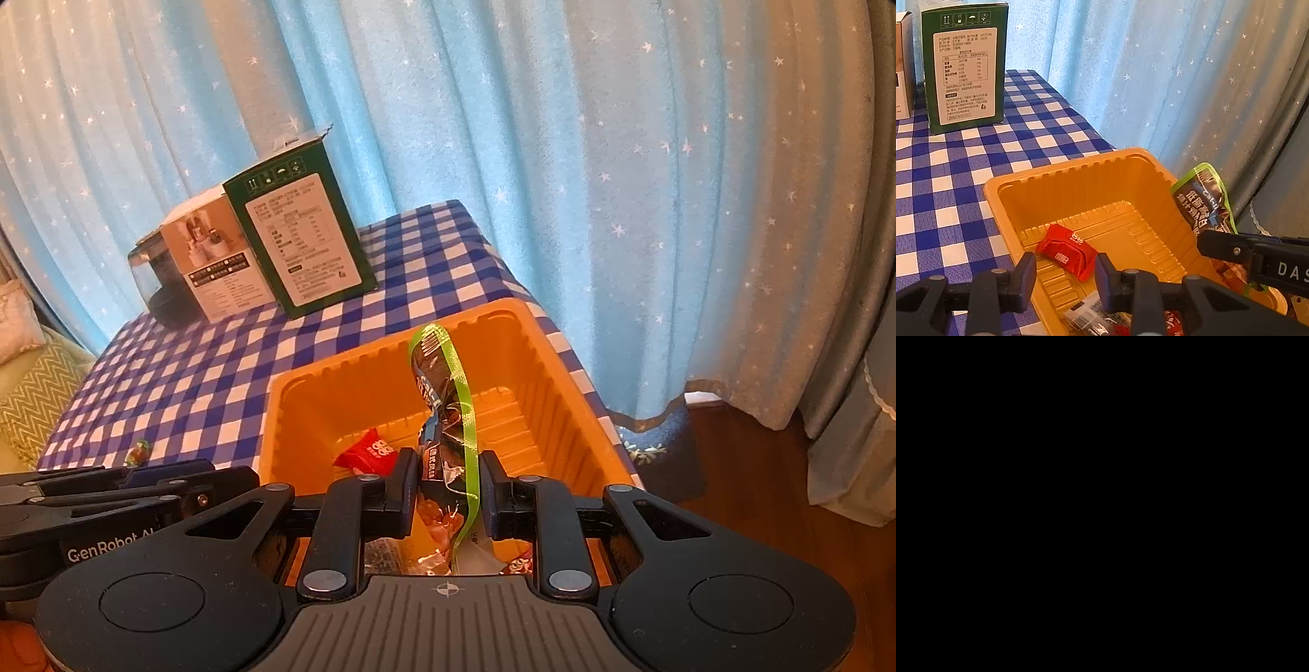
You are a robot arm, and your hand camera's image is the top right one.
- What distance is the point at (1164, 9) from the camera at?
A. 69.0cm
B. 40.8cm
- A
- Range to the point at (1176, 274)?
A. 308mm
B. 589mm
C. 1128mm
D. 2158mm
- A
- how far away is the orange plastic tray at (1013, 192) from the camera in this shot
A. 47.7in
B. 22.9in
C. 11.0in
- C
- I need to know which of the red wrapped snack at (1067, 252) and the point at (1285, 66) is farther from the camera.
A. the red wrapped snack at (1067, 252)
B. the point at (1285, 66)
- B
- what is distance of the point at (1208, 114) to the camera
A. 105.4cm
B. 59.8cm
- A
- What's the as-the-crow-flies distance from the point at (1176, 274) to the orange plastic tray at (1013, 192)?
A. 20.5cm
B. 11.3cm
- A
